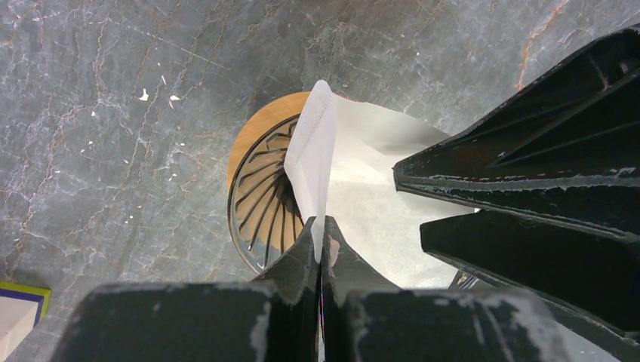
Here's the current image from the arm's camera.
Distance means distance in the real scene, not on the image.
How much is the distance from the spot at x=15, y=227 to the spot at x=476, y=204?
15.4 inches.

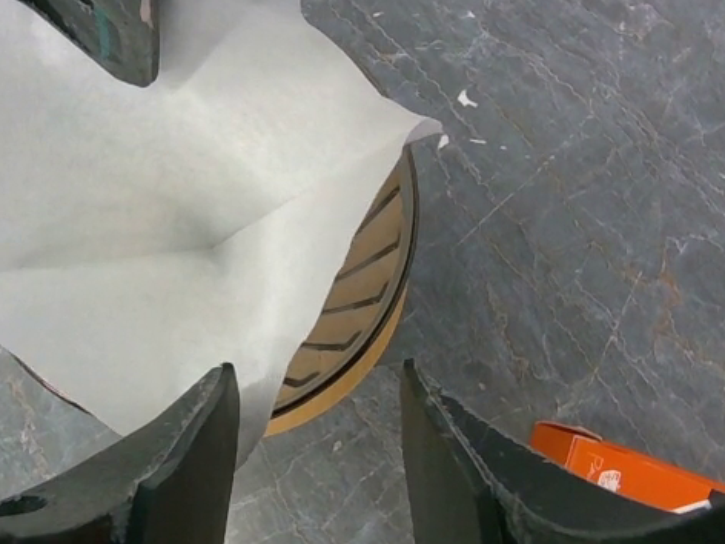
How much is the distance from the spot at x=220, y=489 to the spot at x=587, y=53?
12.3 inches.

